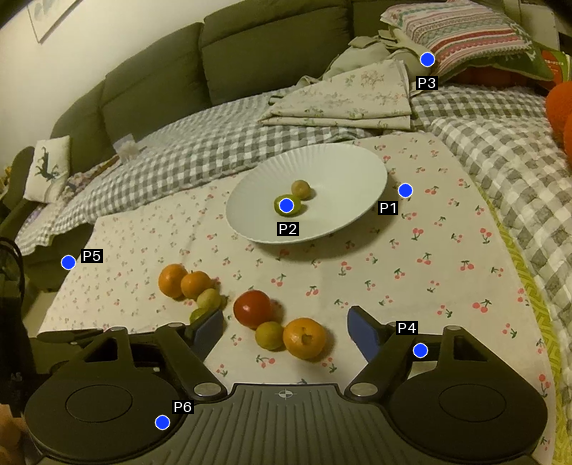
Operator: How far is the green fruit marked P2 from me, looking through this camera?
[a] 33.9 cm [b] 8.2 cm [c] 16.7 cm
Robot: [a]
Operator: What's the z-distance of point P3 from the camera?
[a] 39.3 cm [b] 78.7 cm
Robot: [a]
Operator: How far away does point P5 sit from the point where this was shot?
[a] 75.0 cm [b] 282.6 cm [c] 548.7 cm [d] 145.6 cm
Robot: [a]
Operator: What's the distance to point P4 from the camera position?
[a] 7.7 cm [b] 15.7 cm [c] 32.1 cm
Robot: [a]
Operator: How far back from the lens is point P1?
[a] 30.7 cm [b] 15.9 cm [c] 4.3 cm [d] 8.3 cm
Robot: [a]
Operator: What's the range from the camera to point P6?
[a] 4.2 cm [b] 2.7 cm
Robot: [a]
